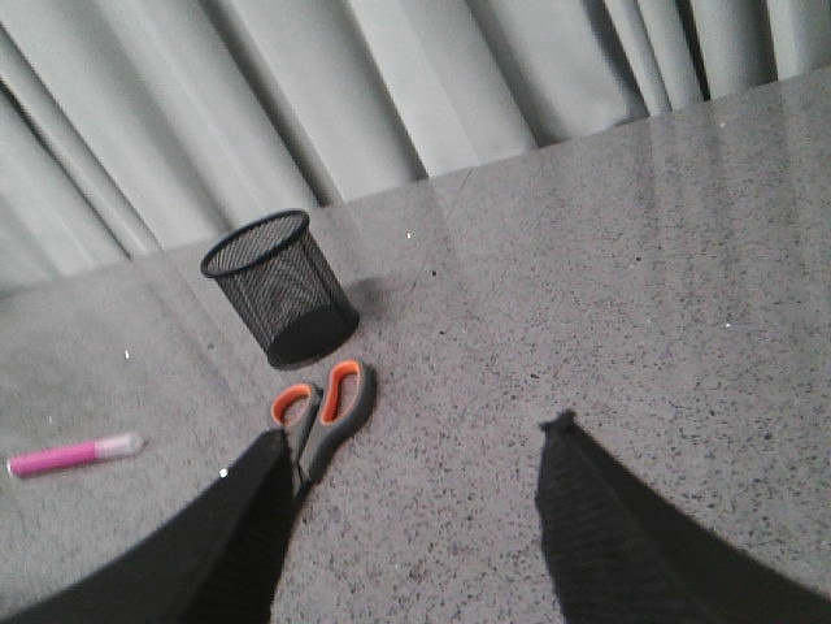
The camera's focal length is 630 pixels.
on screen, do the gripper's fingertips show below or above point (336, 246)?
below
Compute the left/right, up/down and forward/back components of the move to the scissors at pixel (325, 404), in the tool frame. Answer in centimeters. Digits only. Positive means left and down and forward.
[6.0, 14.4, 27.5]
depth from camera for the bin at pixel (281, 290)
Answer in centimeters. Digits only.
47.7
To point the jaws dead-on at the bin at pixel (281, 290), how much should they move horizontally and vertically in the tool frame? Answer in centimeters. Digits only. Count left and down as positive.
[10.0, 9.1]
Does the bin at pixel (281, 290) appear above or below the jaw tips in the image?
above
